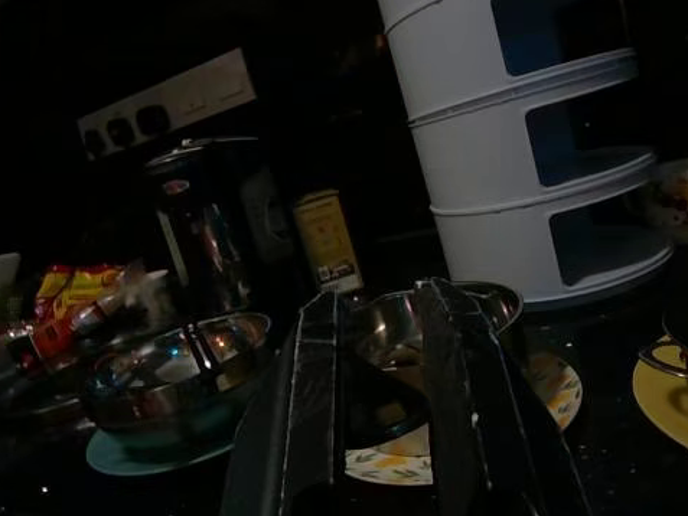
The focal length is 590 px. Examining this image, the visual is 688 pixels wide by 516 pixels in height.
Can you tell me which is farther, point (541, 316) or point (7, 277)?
point (7, 277)

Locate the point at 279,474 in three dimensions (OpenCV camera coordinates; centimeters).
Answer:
(-0.7, 2.4, 6.5)

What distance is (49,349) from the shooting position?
783 mm

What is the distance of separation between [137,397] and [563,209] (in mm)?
404

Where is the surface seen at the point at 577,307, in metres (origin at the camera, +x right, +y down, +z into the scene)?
(0.225, 0.047, 0.566)

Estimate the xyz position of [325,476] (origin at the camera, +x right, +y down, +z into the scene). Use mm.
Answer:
(-2, 24, 66)

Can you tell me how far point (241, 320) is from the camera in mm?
570

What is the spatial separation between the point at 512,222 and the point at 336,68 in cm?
41.7

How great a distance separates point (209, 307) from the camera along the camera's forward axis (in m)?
0.76

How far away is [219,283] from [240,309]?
0.04 metres

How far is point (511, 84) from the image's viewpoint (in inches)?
20.79

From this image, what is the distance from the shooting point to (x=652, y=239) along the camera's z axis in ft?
2.06

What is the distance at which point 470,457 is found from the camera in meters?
0.07

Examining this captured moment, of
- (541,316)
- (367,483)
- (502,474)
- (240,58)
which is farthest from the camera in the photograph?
(240,58)

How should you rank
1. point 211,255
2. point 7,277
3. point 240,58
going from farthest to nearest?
point 7,277, point 240,58, point 211,255

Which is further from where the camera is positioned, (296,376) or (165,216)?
(165,216)

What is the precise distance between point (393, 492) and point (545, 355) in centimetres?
17.7

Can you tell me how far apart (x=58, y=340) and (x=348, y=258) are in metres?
0.41

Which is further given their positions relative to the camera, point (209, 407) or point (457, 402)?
point (209, 407)

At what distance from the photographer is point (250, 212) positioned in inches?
29.14

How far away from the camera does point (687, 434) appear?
318 millimetres

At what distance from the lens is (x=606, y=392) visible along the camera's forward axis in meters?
0.41
